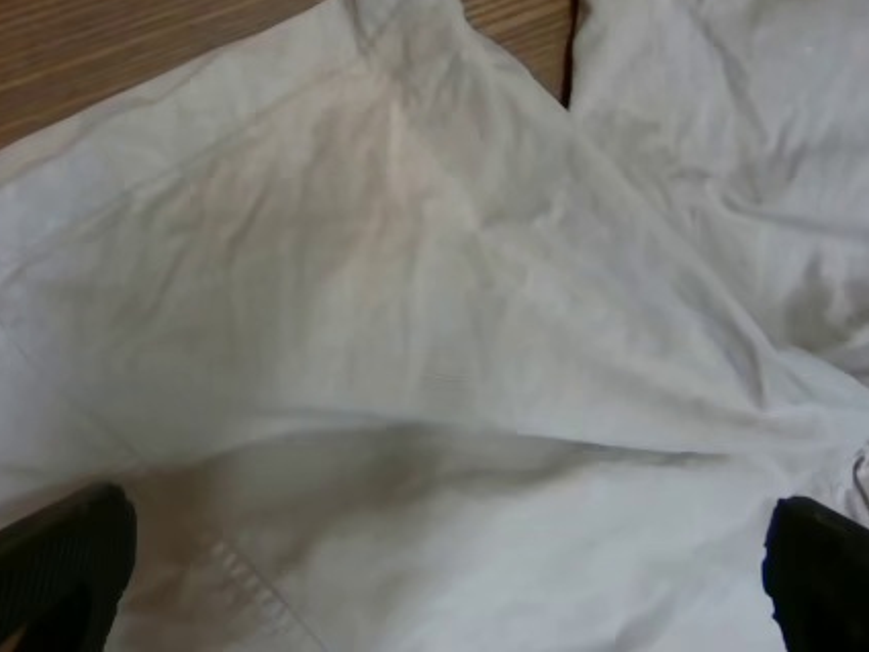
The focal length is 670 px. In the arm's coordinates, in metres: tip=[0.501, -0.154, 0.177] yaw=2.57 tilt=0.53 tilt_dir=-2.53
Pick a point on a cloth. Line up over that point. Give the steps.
Cloth: pixel (454, 336)
Spot straight below the gripper: (352, 381)
Gap right in the picture ≈ 0.043 m
Gap up in the picture ≈ 0.018 m
Picture right, in the arm's axes = (cos(yaw), sin(yaw)) = (cos(2.57), sin(2.57)) = (-0.841, 0.541)
Picture up, in the arm's axes = (-sin(yaw), cos(yaw)) = (-0.541, -0.841)
Move = gap right · picture right + gap up · picture up = 0.043 · (-0.841, 0.541) + 0.018 · (-0.541, -0.841) = (-0.046, 0.008) m
Goal = tip + move = (0.501, -0.154) + (-0.046, 0.008) = (0.455, -0.146) m
Distance to move = √((-0.046)² + 0.008²) = 0.047 m
Lined up to begin with (within 0.02 m)? 0.047 ≥ 0.02, so no
